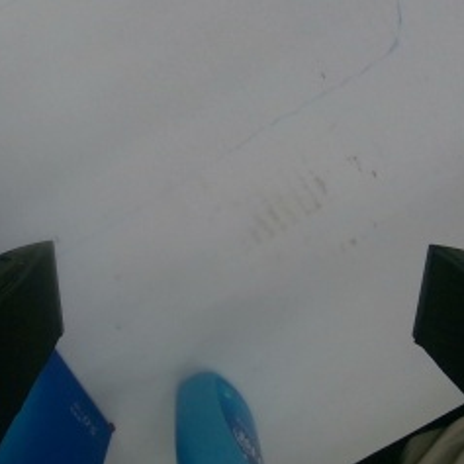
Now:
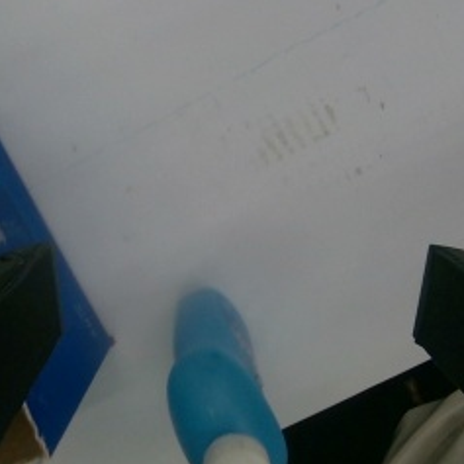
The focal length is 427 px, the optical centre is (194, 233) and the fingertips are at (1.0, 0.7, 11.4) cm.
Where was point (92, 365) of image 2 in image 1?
[96, 460]
